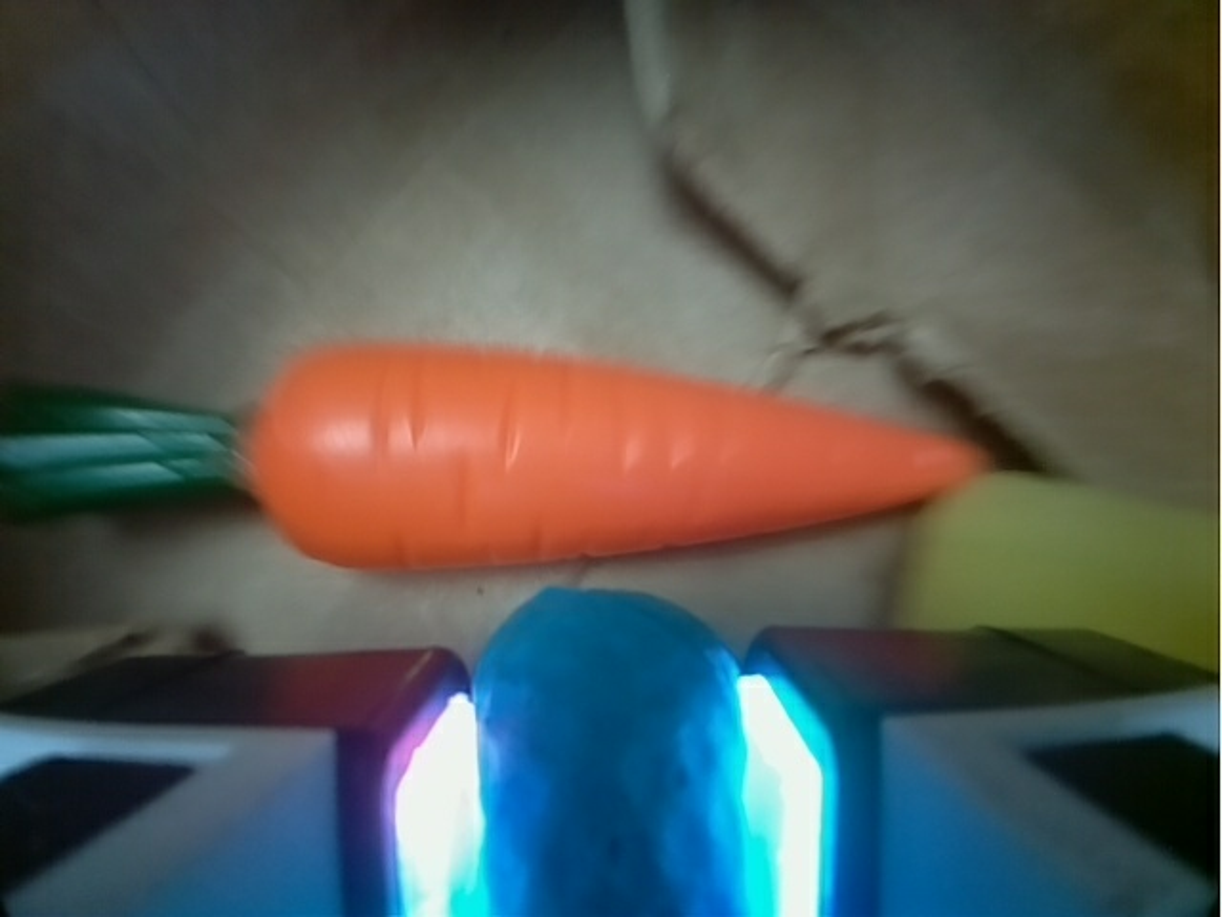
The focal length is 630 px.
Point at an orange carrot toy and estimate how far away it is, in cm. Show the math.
Position in the image: (409, 457)
Edge pixels: (492, 352), (492, 562)
Apparent span = 562 − 352 = 210 px
Physical span ≈ 2.9 cm
Distance = focal length × physical span ÷ apparent span = 630 × 2.9 ÷ 210 = 8.7 cm
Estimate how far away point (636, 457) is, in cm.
8.2
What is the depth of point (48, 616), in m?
0.097
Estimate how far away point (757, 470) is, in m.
0.084
